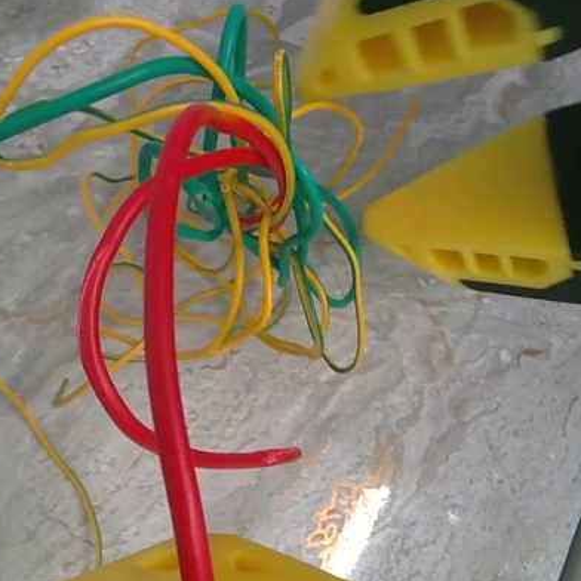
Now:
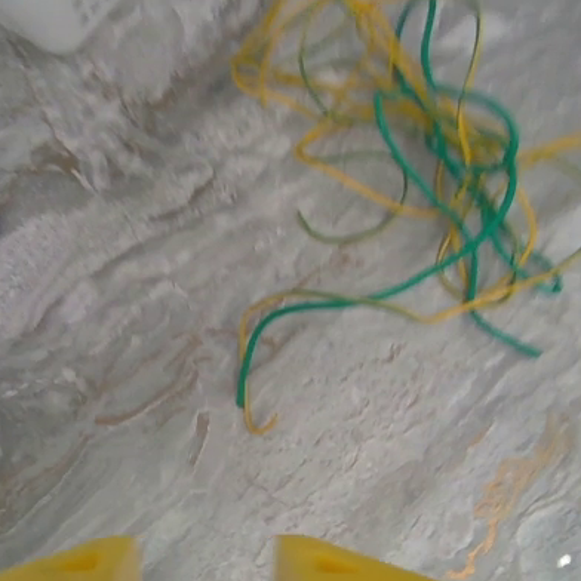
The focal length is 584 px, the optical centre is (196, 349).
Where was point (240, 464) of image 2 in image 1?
[32, 492]
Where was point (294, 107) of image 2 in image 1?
[124, 58]
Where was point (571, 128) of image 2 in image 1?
[396, 149]
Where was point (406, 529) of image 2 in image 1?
hidden
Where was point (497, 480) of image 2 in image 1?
[329, 507]
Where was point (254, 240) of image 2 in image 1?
[66, 205]
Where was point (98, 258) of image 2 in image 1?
out of view
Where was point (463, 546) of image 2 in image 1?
out of view
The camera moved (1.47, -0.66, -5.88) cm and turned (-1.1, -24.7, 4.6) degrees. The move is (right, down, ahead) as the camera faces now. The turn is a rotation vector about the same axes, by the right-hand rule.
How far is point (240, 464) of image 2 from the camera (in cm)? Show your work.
In image 1: (32, 492)
Lens distortion: small
Without the rotation = (32, 492) rotated by (1.1, 24.7, -4.6) degrees = (300, 479)
Shift in x = 300 − 240 = 60 px
Pixels from centre = 300 − 196 = 104 px
Depth = (focal length × move right − pixels from centre × move ahead) / shift = (584 × 1.47 − 104 × (-5.88)) / 60 = (858.48 − (-611.52)) / 60 = 1470 / 60 = 24.5 cm
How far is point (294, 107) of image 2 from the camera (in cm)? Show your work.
In image 1: (124, 58)
Lens distortion: small
Without the rotation = (124, 58) rotated by (1.1, 24.7, -4.6) degrees = (357, 30)
Shift in y = 30 − 107 = -77 px
Pixels from centre = 30 − 349 = -319 px
Depth = (focal length × move down − pixels from centre × move ahead) / shift = (584 × (-0.66) − (-319) × (-5.88)) / (-77) = (-385.44 − 1875.72) / (-77) = -2261.16 / (-77) = 29.4 cm
